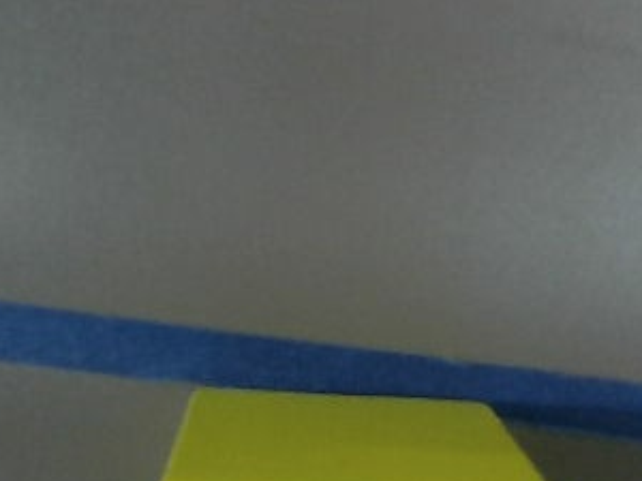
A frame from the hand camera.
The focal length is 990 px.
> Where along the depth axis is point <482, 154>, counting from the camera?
about 167 mm
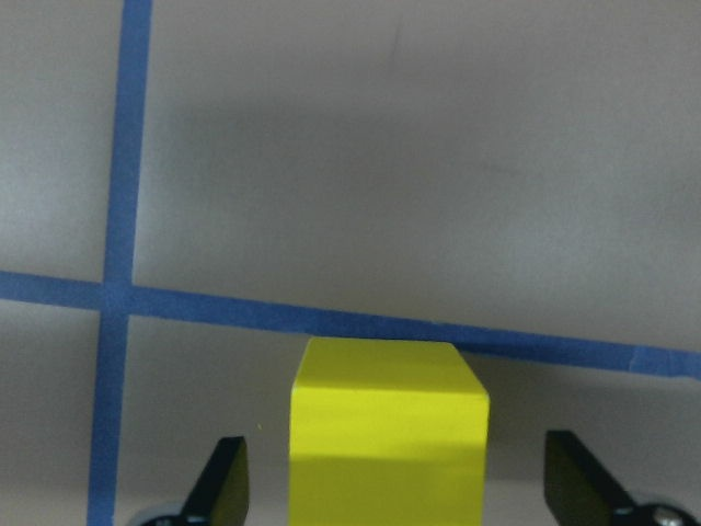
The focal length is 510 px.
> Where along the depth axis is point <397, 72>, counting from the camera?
about 171 mm
